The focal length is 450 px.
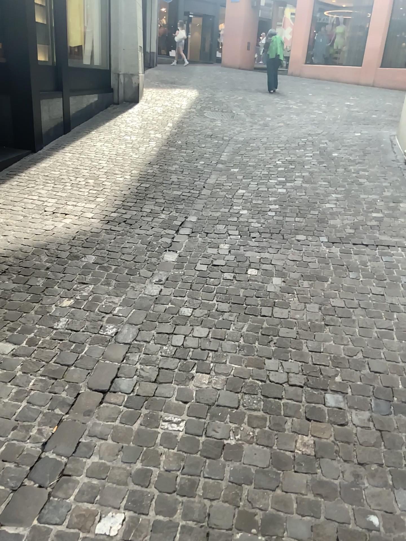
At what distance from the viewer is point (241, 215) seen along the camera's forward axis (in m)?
4.29

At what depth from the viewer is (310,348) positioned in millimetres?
2533

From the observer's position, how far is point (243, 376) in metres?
2.32

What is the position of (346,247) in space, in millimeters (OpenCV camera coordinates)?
(1188, -142, 3686)

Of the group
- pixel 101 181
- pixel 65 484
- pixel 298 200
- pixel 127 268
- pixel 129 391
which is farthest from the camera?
pixel 101 181

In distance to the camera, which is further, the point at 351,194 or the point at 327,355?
the point at 351,194

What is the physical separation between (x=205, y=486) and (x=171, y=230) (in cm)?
252

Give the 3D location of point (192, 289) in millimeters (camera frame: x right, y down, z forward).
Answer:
(-67, 172, 3094)

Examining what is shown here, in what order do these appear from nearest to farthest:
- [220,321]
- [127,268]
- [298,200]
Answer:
[220,321], [127,268], [298,200]

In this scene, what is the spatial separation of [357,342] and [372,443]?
2.39ft

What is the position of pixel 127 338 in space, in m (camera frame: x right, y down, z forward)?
(-0.43, 0.42, 2.59)

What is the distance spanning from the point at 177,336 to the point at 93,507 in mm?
1124

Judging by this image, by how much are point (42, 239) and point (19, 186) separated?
1.38m

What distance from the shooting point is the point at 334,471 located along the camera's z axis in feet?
5.95

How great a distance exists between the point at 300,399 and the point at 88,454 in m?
1.01

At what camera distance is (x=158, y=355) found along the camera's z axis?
2469 millimetres

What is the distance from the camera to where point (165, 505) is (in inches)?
65.1

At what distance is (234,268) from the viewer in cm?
337

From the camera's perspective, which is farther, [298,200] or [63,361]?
[298,200]

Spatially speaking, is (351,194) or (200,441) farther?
(351,194)

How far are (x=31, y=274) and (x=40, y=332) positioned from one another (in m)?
0.70

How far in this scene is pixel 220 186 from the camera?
4973 mm

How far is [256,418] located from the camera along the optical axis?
2064mm
